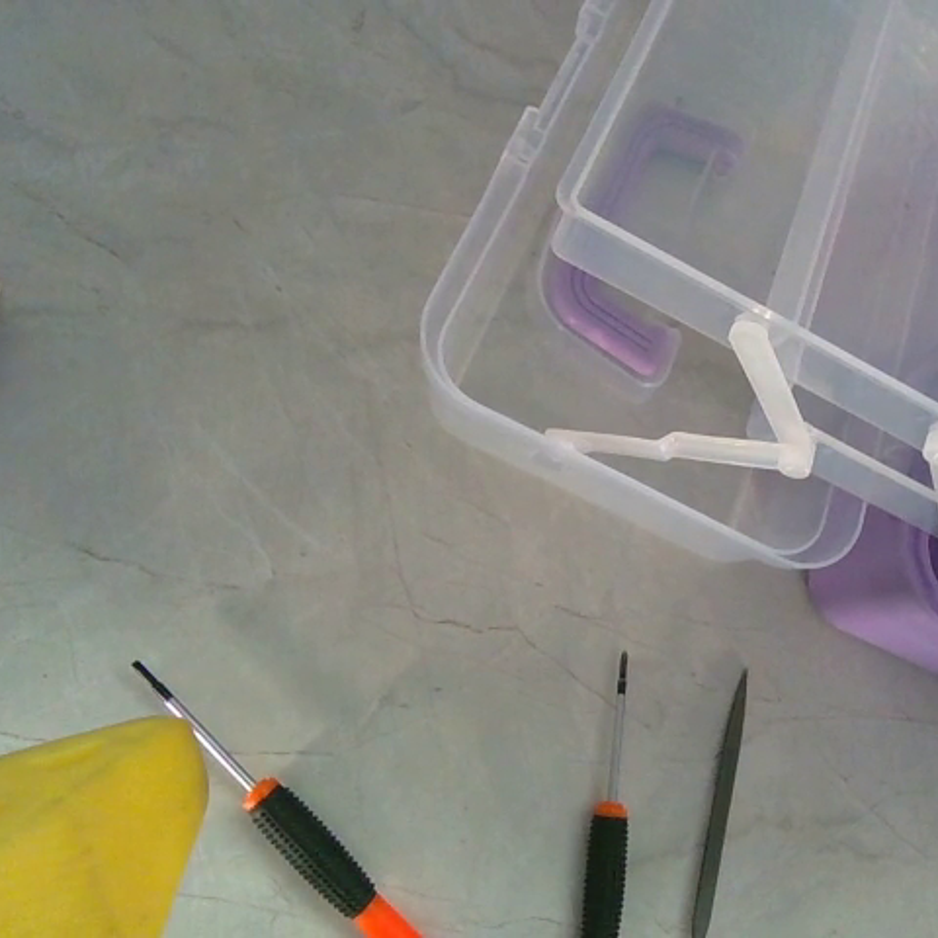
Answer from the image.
the small screwdriver near [288, 821] lateral offset from the jaws: 8 cm left
Camera frame vertical offset sign from the gripper axis for the small screwdriver near [288, 821]: down
forward distance from the fingertips along the approach axis to the small screwdriver near [288, 821]: 8 cm
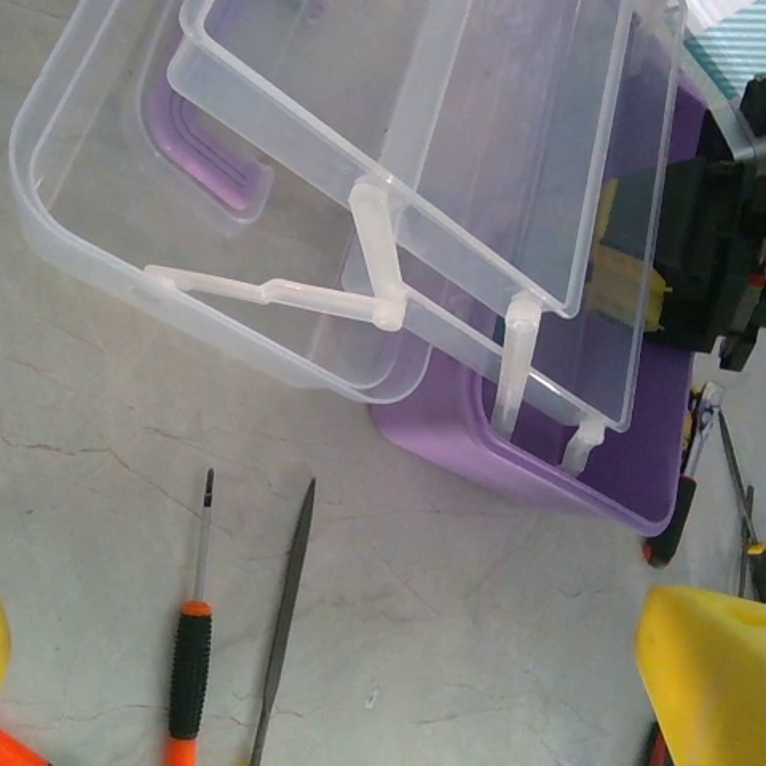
the small screwdriver near [192, 650] lateral offset from the jaws: 5 cm left
Camera frame vertical offset sign from the gripper axis for the small screwdriver near [192, 650]: down
forward distance from the fingertips along the approach axis to the small screwdriver near [192, 650]: 9 cm
